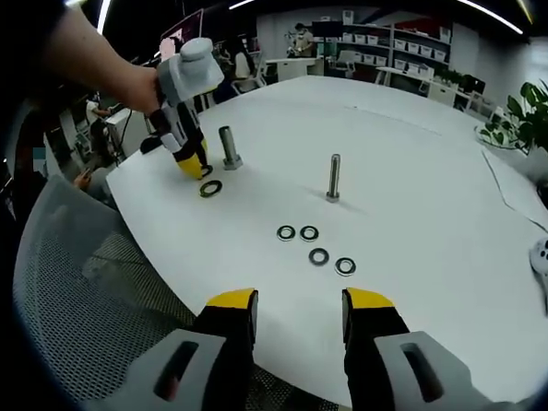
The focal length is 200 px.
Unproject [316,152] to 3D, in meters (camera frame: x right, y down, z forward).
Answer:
(0.071, -0.089, 0.313)

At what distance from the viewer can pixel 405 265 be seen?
0.153 m

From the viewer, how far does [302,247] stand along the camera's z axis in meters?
0.190

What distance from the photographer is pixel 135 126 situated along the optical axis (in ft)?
5.139

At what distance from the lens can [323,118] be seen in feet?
1.404

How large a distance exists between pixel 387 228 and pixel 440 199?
0.117 metres

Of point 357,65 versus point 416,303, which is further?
point 357,65

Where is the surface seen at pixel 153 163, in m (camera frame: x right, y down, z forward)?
(-0.286, -0.097, 0.389)

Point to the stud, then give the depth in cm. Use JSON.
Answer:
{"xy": [230, 147], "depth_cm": 28.7}

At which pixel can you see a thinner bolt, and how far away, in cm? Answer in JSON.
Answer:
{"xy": [334, 177], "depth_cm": 20.6}

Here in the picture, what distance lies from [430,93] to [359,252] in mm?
2873

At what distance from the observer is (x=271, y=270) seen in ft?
0.581

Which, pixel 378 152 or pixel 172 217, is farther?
pixel 378 152

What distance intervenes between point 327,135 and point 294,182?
165 millimetres

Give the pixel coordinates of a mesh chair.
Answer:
[67,289]

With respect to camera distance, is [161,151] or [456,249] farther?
[161,151]

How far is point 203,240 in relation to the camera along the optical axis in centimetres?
21.3

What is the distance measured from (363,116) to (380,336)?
0.502 m

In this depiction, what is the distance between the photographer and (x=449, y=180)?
226 mm

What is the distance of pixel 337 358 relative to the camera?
0.110 meters

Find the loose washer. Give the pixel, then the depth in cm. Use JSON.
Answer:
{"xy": [210, 188], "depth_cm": 28.0}

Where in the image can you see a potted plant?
(538, 123)
